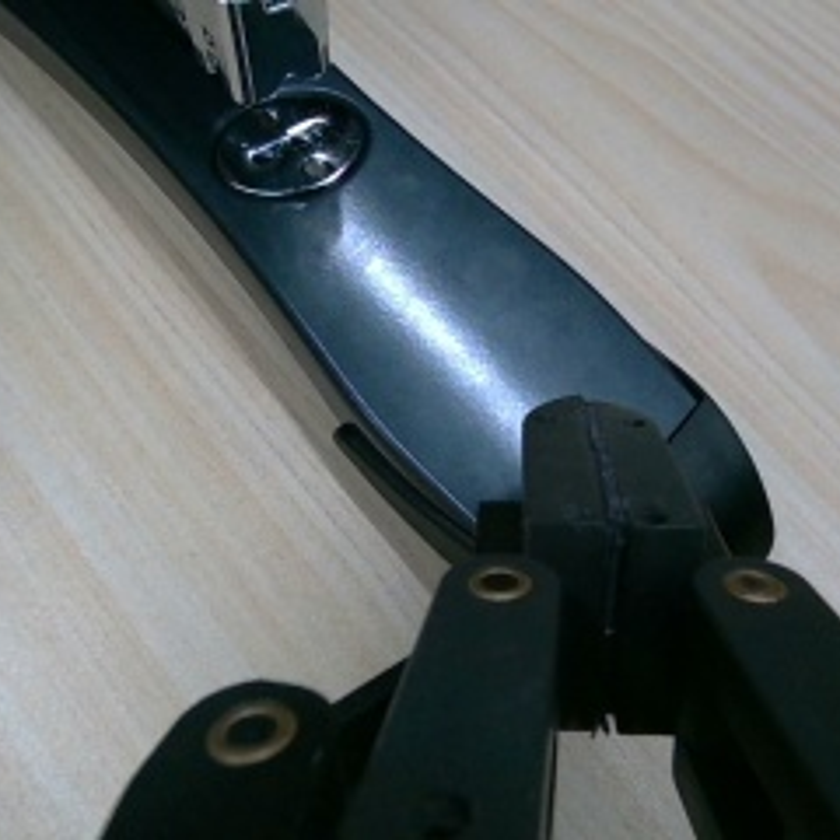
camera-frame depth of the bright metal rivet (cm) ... 13.3
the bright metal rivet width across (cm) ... 2.7
